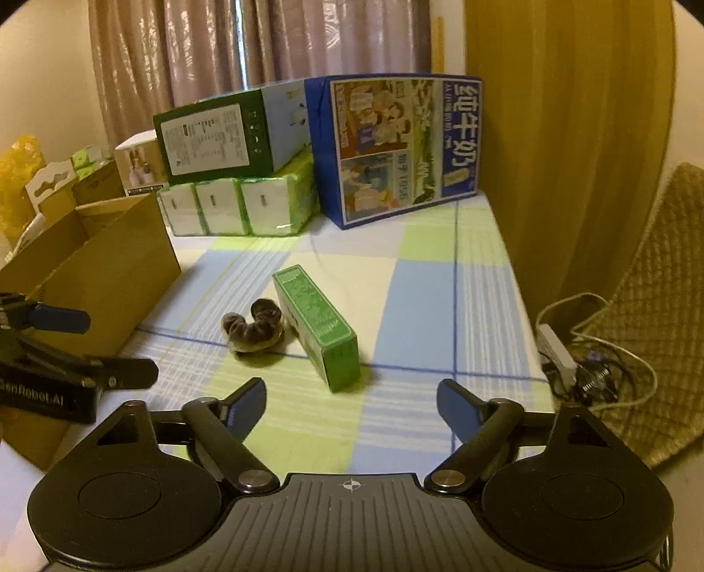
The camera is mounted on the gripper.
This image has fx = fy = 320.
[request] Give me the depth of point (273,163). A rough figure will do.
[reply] Around 422 millimetres
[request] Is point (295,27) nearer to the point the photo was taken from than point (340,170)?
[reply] No
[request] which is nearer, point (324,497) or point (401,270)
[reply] Point (324,497)
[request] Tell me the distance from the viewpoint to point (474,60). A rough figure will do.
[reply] Around 444 millimetres
